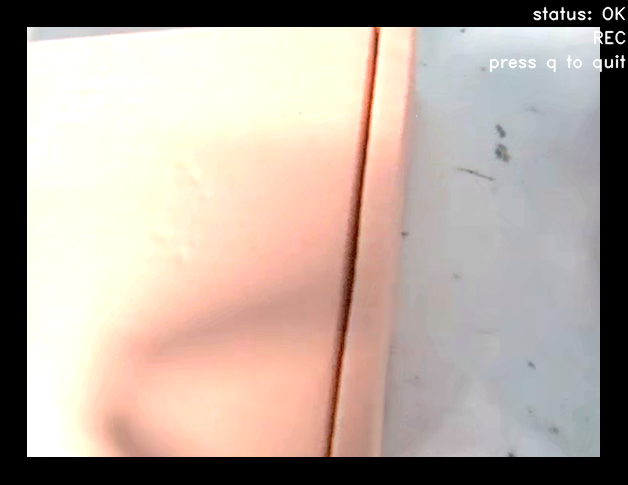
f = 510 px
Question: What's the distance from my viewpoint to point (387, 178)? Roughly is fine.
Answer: 10 centimetres

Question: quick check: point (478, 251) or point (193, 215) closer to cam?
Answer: point (193, 215)

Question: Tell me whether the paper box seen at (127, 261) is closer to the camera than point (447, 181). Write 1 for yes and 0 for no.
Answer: 1

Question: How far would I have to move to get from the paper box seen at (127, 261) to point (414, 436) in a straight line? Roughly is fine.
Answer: 8 centimetres

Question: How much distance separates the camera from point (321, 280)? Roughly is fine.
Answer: 11 centimetres

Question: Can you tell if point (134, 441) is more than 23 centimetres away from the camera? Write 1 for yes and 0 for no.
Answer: 0

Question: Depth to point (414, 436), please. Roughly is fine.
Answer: 14 centimetres

